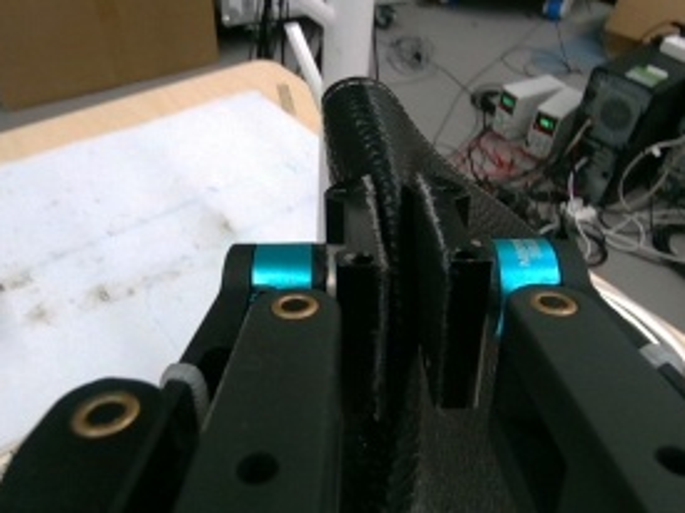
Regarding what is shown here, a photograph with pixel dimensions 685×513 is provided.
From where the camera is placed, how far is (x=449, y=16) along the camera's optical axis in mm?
2485

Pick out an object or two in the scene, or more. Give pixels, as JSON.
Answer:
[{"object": "black woven strap", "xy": [382, 143]}]

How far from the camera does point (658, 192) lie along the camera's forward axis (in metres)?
1.46

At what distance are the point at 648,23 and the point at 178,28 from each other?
1724mm

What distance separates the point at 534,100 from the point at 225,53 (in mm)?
1185

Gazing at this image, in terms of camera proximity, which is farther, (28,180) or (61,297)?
(28,180)

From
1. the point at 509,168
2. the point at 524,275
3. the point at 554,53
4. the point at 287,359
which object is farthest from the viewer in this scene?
the point at 554,53

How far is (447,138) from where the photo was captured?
1739mm

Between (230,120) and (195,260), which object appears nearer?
(195,260)

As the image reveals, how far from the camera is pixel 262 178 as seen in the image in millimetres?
448

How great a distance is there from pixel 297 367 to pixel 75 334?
30.8cm

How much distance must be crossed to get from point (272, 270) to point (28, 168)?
43.9 cm

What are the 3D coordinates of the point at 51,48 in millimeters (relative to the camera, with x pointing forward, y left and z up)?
(1747, 942, 674)

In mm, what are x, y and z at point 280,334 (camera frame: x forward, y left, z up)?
(69, 8, -10)

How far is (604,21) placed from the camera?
2.51m

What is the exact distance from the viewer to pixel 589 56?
2.22 metres

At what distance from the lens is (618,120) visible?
1.31m

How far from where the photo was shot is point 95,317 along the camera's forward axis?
33.7cm
